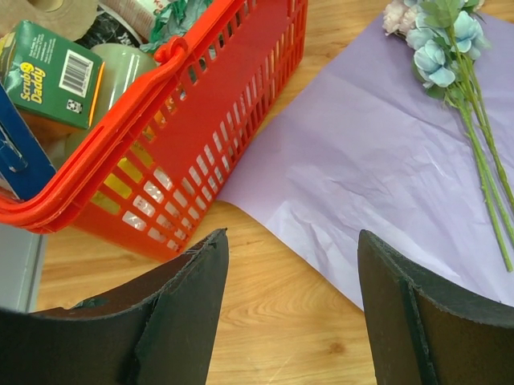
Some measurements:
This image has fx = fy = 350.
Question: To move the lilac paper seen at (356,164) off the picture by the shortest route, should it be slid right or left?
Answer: right

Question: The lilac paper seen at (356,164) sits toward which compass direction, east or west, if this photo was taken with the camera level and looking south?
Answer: west

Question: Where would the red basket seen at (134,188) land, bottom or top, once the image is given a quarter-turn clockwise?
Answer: top

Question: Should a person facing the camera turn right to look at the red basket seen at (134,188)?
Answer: yes

